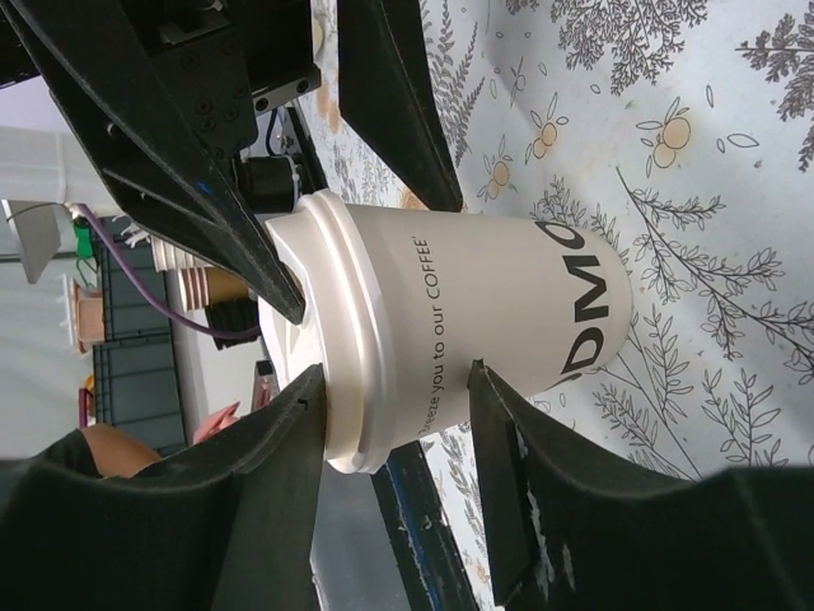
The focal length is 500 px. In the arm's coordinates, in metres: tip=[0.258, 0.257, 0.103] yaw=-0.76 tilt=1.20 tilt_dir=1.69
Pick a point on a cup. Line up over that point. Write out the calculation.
Cup: pixel (416, 293)
Spot straight below the gripper: (592, 340)
Gap right in the picture: about 0.008 m (measured in the arm's xy plane; from this camera angle, the point appears left of the landing spot)
Gap up in the picture: about 0.026 m
Picture right, in the arm's axes = (cos(yaw), sin(yaw)) = (cos(-0.76), sin(-0.76)) = (0.725, -0.689)
Picture up, in the arm's axes = (-sin(yaw), cos(yaw)) = (0.689, 0.725)
Move = gap right * picture right + gap up * picture up = 0.008 * (0.725, -0.689) + 0.026 * (0.689, 0.725) = (0.024, 0.013) m
Goal = tip + move = (0.258, 0.257) + (0.024, 0.013) = (0.282, 0.270) m
Length of the move = sqrt(0.024^2 + 0.013^2) = 0.027 m
Already lined up (within 0.02 m)? 0.027 >= 0.02, so no
